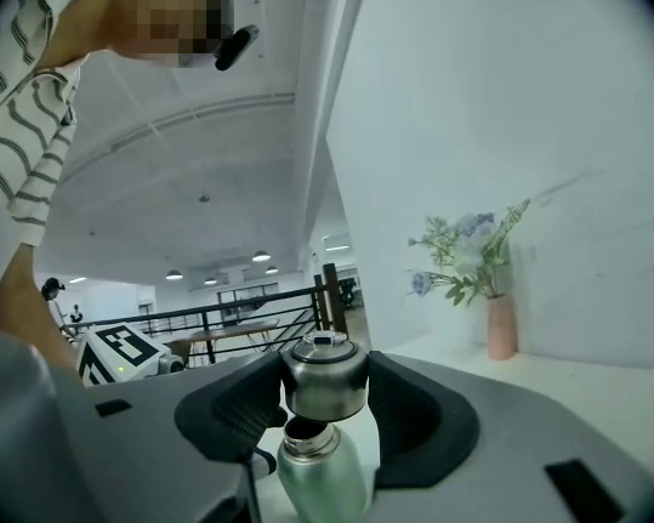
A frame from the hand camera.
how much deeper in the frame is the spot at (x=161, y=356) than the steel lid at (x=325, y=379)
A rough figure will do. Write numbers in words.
thirty-eight millimetres
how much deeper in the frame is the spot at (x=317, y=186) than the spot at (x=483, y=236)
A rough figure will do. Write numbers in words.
one thousand eight hundred fifty-seven millimetres
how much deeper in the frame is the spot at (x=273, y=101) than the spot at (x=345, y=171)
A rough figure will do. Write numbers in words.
eight hundred two millimetres
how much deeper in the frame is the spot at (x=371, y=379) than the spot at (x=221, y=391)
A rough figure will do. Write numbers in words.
forty-one millimetres
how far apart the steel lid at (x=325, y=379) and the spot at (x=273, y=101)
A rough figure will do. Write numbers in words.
two thousand eight hundred ninety-two millimetres
